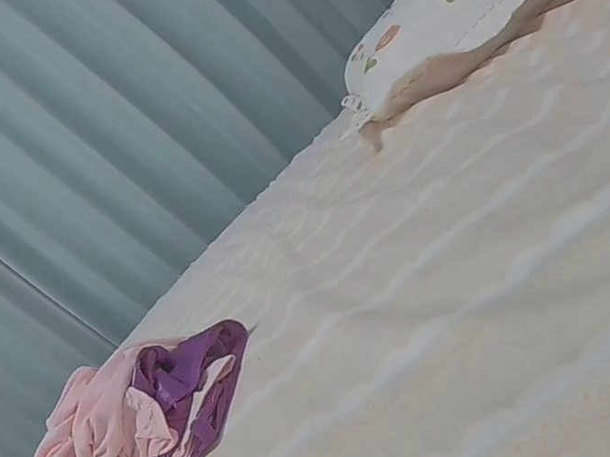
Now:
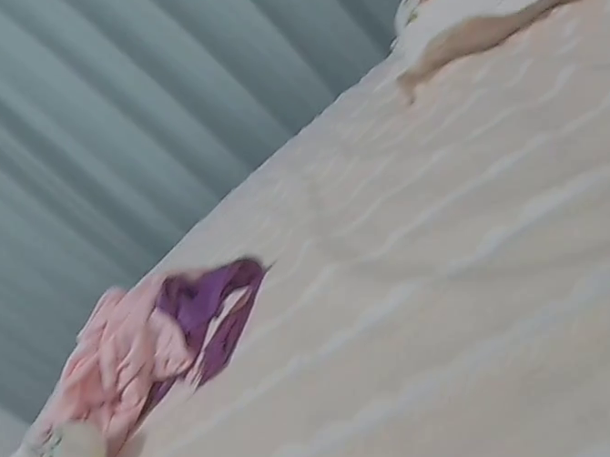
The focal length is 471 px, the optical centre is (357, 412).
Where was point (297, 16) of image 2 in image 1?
[244, 86]
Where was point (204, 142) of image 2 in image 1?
[161, 218]
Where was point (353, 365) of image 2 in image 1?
[384, 423]
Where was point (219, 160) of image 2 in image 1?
[177, 236]
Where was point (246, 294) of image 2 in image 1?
[230, 361]
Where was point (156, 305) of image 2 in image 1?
[131, 381]
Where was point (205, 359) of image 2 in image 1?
[192, 436]
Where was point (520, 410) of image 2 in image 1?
out of view
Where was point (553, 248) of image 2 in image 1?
[604, 263]
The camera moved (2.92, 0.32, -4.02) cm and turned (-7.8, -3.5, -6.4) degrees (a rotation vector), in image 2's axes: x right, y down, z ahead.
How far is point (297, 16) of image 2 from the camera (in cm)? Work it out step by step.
In image 1: (244, 86)
Lens distortion: too large to triangulate
Estimated depth ≈ 114.4 cm
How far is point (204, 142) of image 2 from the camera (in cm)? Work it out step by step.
In image 1: (161, 218)
Lens distortion: too large to triangulate
Estimated depth ≈ 143.2 cm
